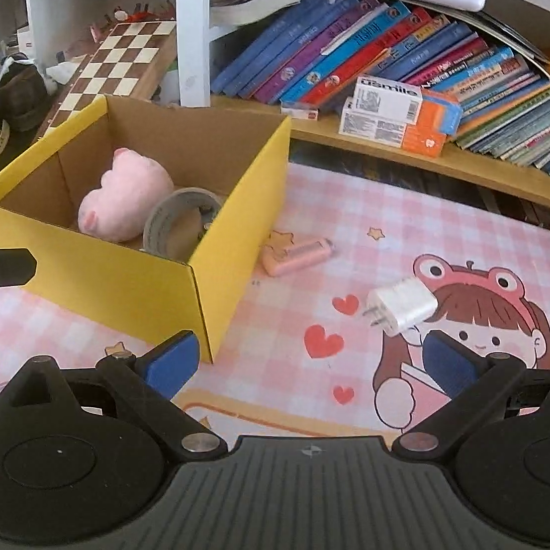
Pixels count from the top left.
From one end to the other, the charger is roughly 59 millimeters.
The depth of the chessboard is 449 millimeters.
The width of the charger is 42 millimeters.
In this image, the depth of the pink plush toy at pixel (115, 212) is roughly 327 millimeters.
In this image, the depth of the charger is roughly 316 millimeters.
